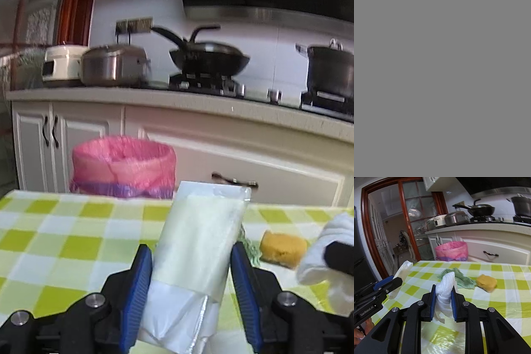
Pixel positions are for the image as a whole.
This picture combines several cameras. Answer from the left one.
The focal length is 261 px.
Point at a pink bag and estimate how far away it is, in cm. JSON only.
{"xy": [123, 168], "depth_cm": 48.9}
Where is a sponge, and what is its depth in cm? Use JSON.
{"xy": [282, 247], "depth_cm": 34.0}
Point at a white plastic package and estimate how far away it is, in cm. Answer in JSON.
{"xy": [198, 243], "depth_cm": 11.9}
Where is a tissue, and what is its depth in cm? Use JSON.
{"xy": [344, 230], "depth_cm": 15.4}
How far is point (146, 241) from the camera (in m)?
0.377
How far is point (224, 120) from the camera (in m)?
0.635
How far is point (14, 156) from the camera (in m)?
1.273
